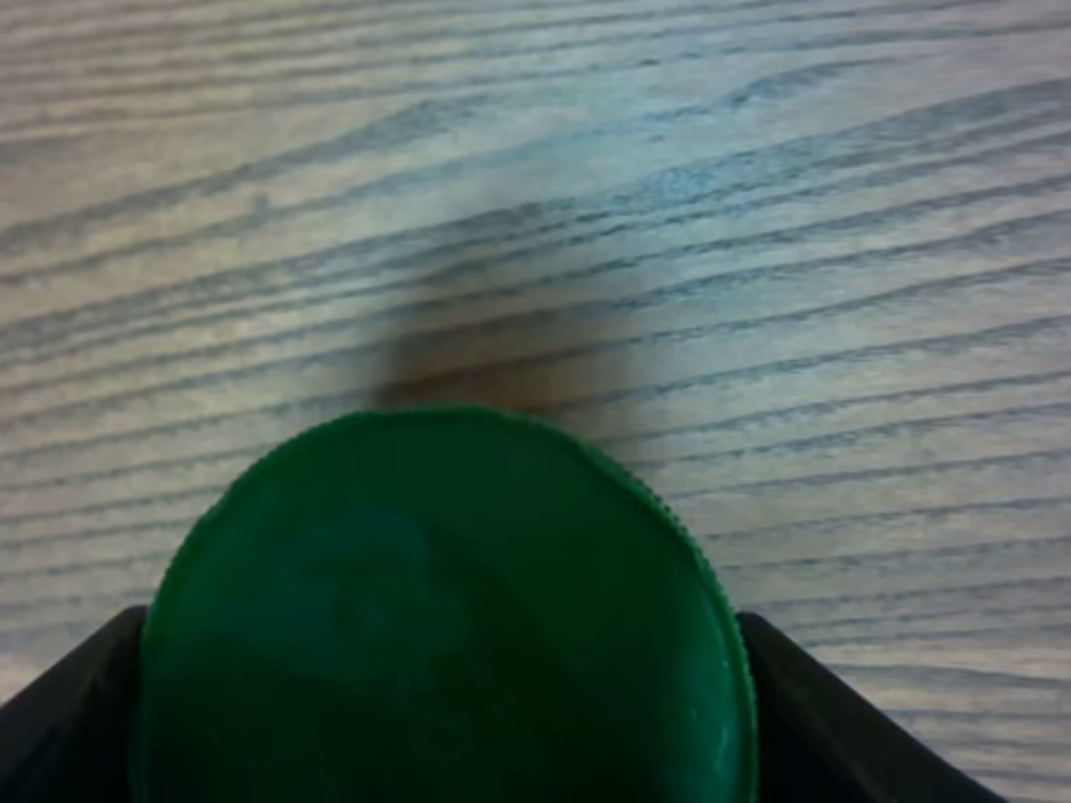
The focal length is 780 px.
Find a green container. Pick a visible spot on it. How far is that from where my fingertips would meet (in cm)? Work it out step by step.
Where the fingertips would meet: at (463, 654), depth ≈ 9.5 cm
Green container: at (442, 634), depth ≈ 7.2 cm
Ahead = object depth - fingertip depth = 7.2 - 9.5 = -2.3 cm
Right of the fingertips ≈ -0.2 cm
Down from the fingertips ≈ -1.0 cm
Straight-line distance = sqrt(ahead^2 + right^2 + down^2) = sqrt((-2.3)^2 + (-0.2)^2 + (-1.0)^2) = 2.5 cm
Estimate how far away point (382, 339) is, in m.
0.167
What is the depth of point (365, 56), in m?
0.163
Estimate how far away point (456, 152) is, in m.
0.162
